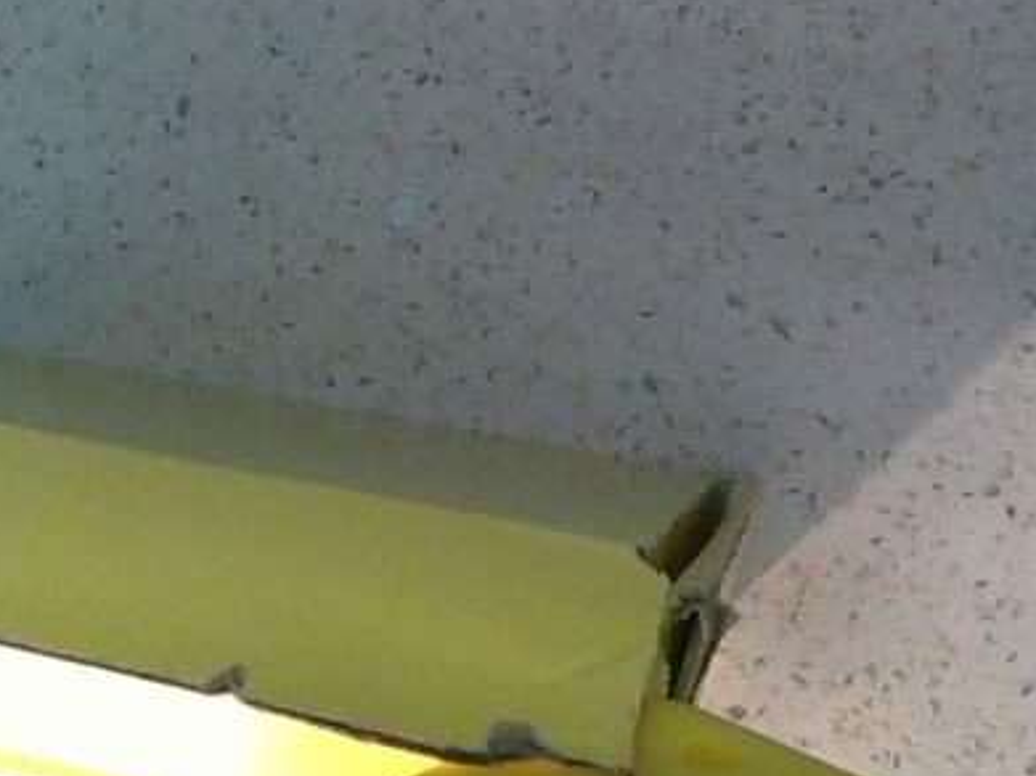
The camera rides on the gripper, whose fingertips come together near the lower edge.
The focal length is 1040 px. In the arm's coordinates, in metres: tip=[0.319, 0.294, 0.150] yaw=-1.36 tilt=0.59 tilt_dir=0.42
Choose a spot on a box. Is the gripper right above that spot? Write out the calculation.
Box: pixel (181, 602)
Going straight down, the gripper lands at: (718, 605)
Error right in the image ≈ -0.040 m
Error up in the image ≈ 0.015 m
Image right, in the arm's axes = (cos(yaw), sin(yaw)) = (cos(-1.36), sin(-1.36)) = (0.209, -0.978)
Image up, in the arm's axes = (-sin(yaw), cos(yaw)) = (0.978, 0.209)
Move = error right * image right + error up * image up = -0.040 * (0.209, -0.978) + 0.015 * (0.978, 0.209) = (0.006, 0.042) m
Target = tip + move = (0.319, 0.294) + (0.006, 0.042) = (0.325, 0.336) m
Length of the move = sqrt(0.006^2 + 0.042^2) = 0.042 m
Lined up (within 0.02 m)? 0.042 >= 0.02, so no
